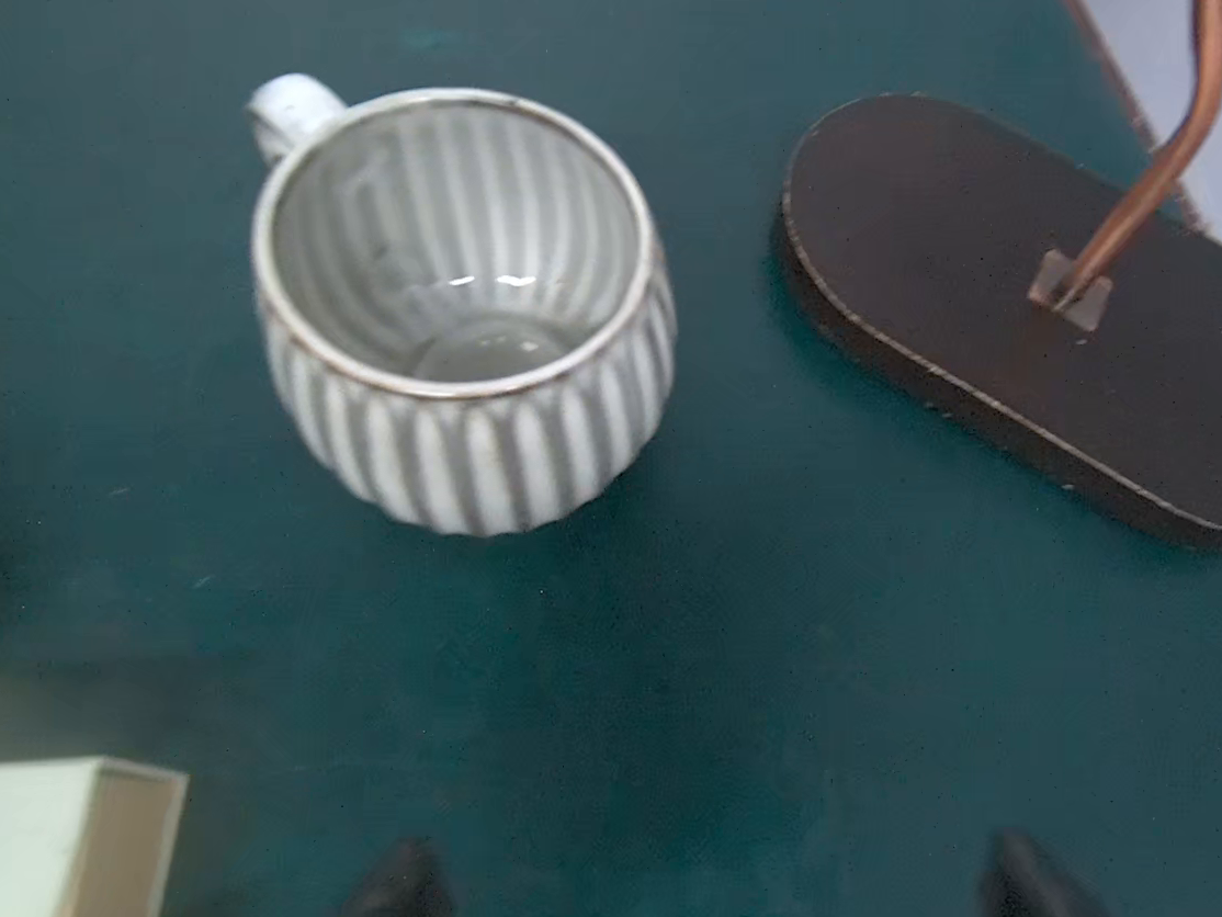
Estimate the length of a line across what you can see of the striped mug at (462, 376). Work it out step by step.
Physical size ≈ 10.7 cm
Opposite edges: (460, 534), (466, 90)
Size in the image = √((466 − 460)² + (534 − 90)²) = 444 px
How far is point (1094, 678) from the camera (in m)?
0.24
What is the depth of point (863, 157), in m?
0.28
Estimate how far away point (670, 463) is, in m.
0.25
